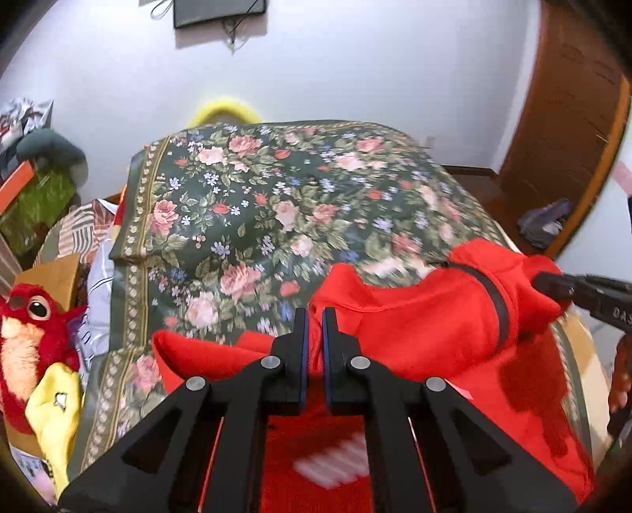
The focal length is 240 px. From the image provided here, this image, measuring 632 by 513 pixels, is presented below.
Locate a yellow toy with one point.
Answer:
[55,410]

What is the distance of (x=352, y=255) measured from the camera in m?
0.338

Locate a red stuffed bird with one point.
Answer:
[28, 336]

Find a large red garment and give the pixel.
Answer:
(415, 316)

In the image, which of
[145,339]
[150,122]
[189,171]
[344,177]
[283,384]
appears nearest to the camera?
[283,384]

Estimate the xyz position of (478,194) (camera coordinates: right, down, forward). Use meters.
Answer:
(1.213, -0.453, 1.492)

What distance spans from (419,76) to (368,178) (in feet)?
3.902

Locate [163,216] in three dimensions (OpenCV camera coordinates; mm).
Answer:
(-220, -54, 296)

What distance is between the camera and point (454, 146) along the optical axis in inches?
57.57

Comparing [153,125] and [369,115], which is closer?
[153,125]

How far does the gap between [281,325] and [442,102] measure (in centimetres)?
162.0

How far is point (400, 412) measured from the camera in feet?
0.176

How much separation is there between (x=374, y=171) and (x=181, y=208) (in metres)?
0.335

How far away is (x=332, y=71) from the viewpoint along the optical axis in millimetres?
948

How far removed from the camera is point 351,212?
14.65 inches

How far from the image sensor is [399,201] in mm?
376

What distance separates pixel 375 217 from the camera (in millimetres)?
365

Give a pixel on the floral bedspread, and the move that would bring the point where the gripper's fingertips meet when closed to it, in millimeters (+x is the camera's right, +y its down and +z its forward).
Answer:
(253, 205), offset (-95, -108, 222)

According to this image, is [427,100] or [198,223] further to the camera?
[427,100]

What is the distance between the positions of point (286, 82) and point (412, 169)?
36.16 inches

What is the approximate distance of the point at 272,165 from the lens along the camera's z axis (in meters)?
0.412

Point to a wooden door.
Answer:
[569, 130]
